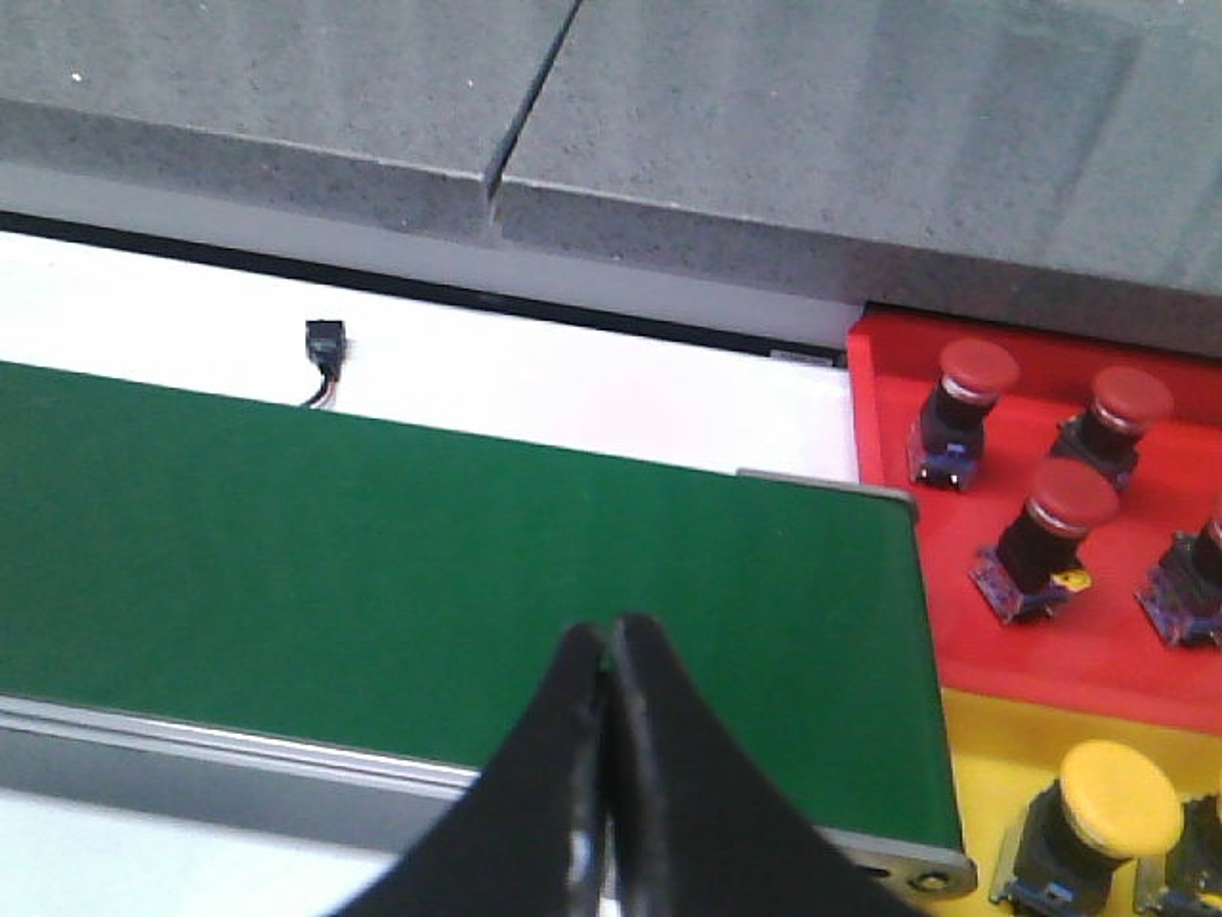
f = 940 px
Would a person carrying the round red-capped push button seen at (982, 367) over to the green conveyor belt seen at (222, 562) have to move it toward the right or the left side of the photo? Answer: left
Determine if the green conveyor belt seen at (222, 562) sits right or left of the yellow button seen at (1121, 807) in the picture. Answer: left
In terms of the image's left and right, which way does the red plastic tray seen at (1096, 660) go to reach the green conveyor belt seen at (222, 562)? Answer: left
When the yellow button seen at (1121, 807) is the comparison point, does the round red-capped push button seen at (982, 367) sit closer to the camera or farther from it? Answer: farther
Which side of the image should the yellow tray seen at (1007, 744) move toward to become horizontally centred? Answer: left
